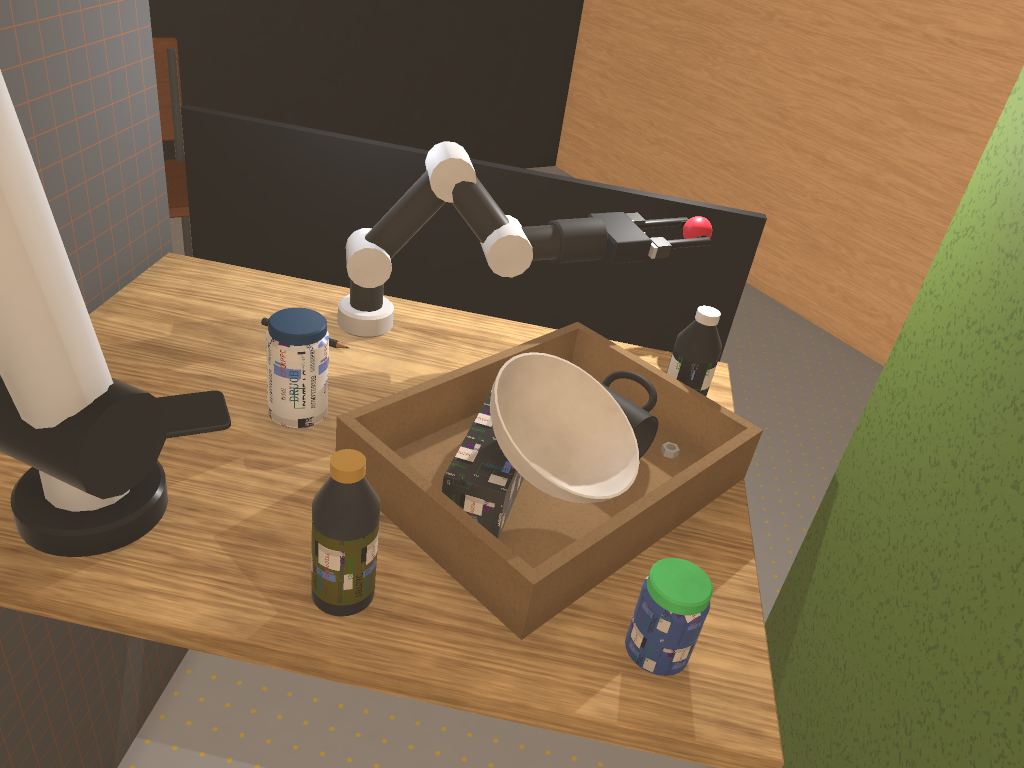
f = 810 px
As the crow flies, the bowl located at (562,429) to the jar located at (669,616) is 28 cm.
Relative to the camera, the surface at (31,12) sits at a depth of 89 cm.
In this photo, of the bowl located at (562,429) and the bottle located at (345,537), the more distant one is the bowl.
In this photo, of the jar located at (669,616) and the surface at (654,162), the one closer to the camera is the jar located at (669,616).
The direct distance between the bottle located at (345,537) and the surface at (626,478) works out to 32 cm.
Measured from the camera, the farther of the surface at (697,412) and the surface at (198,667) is the surface at (198,667).
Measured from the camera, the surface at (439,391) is 97 cm away.
